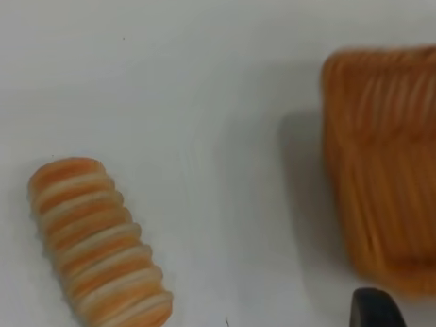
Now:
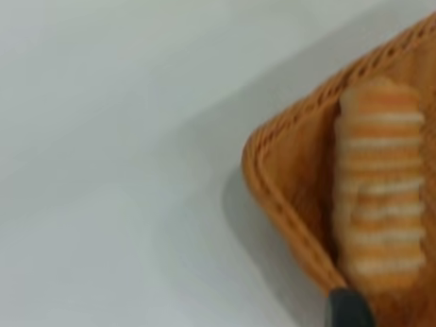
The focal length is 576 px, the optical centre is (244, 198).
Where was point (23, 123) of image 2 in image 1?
[63, 49]
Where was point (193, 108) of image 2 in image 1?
[213, 93]
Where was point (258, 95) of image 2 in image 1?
[271, 104]
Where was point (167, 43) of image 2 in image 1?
[209, 37]
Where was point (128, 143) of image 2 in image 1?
[148, 98]
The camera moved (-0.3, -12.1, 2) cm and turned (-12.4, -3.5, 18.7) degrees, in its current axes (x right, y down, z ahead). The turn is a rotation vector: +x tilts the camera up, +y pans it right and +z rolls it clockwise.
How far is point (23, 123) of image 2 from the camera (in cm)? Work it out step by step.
Same point in image 1: (63, 49)
Lens distortion: small
Without the rotation = (63, 49) rotated by (12.4, 3.5, -18.7) degrees = (29, -21)
Parallax in y = -21 - 123 = -144 px
Pixels from centre = -21 - 198 = -219 px
Depth = (focal length * move down - pixels from centre * move ahead) / parallax = (576 * (-12.1) - (-219) * 2) / (-144) = (-6969.6 - (-438)) / (-144) = -6531.6 / (-144) = 45.4 cm
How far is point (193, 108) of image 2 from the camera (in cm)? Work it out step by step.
Same point in image 1: (213, 93)
Lens distortion: small
Without the rotation = (213, 93) rotated by (12.4, 3.5, -18.7) degrees = (192, -29)
Parallax in y = -29 - 108 = -137 px
Pixels from centre = -29 - 198 = -227 px
Depth = (focal length * move down - pixels from centre * move ahead) / parallax = (576 * (-12.1) - (-227) * 2) / (-137) = (-6969.6 - (-454)) / (-137) = -6515.6 / (-137) = 47.6 cm
